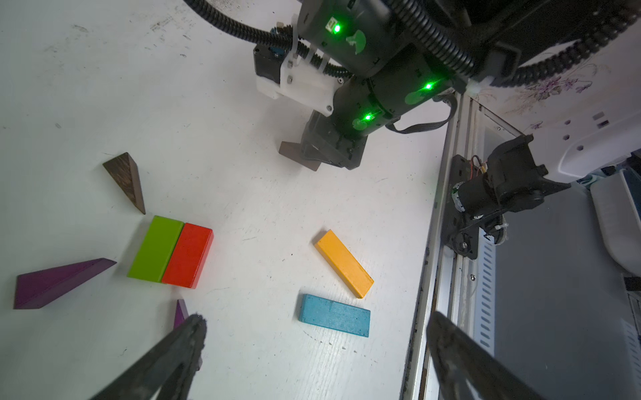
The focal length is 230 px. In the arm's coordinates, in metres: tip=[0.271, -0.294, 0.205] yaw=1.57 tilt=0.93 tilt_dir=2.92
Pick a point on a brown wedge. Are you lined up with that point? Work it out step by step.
Brown wedge: pixel (127, 179)
Going straight down, the gripper lands at: (270, 312)
Offset right in the image ≈ -0.170 m
Offset up in the image ≈ 0.126 m
Image right, in the arm's axes = (cos(yaw), sin(yaw)) = (cos(1.57), sin(1.57)) = (0.001, 1.000)
Image up, in the arm's axes = (-sin(yaw), cos(yaw)) = (-1.000, 0.001)
Move = offset right × image right + offset up × image up = -0.170 × (0.001, 1.000) + 0.126 × (-1.000, 0.001) = (-0.126, -0.170) m
Goal = tip + move = (0.271, -0.294) + (-0.126, -0.170) = (0.145, -0.464) m
Length of the move = √((-0.126)² + (-0.170)²) = 0.212 m
Lined up (within 0.02 m)? 0.212 ≥ 0.02, so no
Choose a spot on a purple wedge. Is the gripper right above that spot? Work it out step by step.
Purple wedge: pixel (57, 281)
Going straight down, the gripper lands at: (270, 312)
Offset right in the image ≈ -0.191 m
Offset up in the image ≈ 0.025 m
Image right, in the arm's axes = (cos(yaw), sin(yaw)) = (cos(1.57), sin(1.57)) = (0.001, 1.000)
Image up, in the arm's axes = (-sin(yaw), cos(yaw)) = (-1.000, 0.001)
Move = offset right × image right + offset up × image up = -0.191 × (0.001, 1.000) + 0.025 × (-1.000, 0.001) = (-0.025, -0.191) m
Goal = tip + move = (0.271, -0.294) + (-0.025, -0.191) = (0.246, -0.485) m
Length of the move = √((-0.025)² + (-0.191)²) = 0.193 m
Lined up (within 0.02 m)? 0.193 ≥ 0.02, so no
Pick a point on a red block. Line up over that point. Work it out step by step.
Red block: pixel (189, 256)
Going straight down, the gripper lands at: (270, 312)
Offset right in the image ≈ -0.092 m
Offset up in the image ≈ 0.052 m
Image right, in the arm's axes = (cos(yaw), sin(yaw)) = (cos(1.57), sin(1.57)) = (0.001, 1.000)
Image up, in the arm's axes = (-sin(yaw), cos(yaw)) = (-1.000, 0.001)
Move = offset right × image right + offset up × image up = -0.092 × (0.001, 1.000) + 0.052 × (-1.000, 0.001) = (-0.052, -0.092) m
Goal = tip + move = (0.271, -0.294) + (-0.052, -0.092) = (0.219, -0.386) m
Length of the move = √((-0.052)² + (-0.092)²) = 0.106 m
Lined up already (within 0.02 m)? 0.106 ≥ 0.02, so no
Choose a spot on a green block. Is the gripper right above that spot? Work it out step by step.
Green block: pixel (155, 248)
Going straight down, the gripper lands at: (270, 312)
Offset right in the image ≈ -0.124 m
Offset up in the image ≈ 0.057 m
Image right, in the arm's axes = (cos(yaw), sin(yaw)) = (cos(1.57), sin(1.57)) = (0.001, 1.000)
Image up, in the arm's axes = (-sin(yaw), cos(yaw)) = (-1.000, 0.001)
Move = offset right × image right + offset up × image up = -0.124 × (0.001, 1.000) + 0.057 × (-1.000, 0.001) = (-0.057, -0.124) m
Goal = tip + move = (0.271, -0.294) + (-0.057, -0.124) = (0.214, -0.418) m
Length of the move = √((-0.057)² + (-0.124)²) = 0.136 m
Lined up (within 0.02 m)? 0.136 ≥ 0.02, so no
